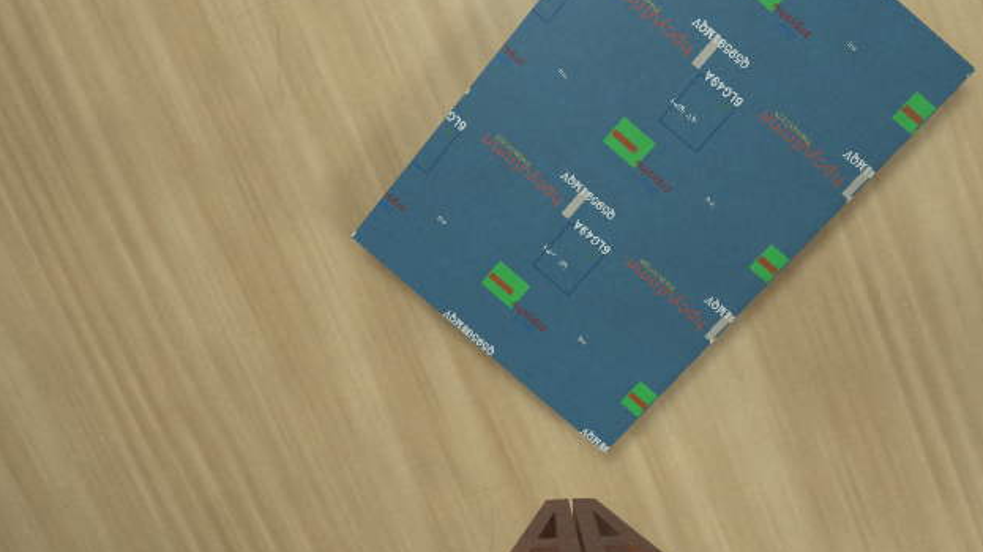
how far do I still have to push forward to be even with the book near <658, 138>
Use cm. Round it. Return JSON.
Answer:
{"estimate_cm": 8}
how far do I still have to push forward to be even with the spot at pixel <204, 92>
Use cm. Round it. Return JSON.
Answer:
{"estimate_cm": 12}
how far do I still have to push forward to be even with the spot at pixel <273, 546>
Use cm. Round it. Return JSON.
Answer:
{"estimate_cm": 15}
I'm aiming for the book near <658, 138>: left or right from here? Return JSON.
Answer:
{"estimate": "right"}
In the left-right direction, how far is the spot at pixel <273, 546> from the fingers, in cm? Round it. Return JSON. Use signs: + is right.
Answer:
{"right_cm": -12}
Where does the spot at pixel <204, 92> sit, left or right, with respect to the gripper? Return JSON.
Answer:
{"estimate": "left"}
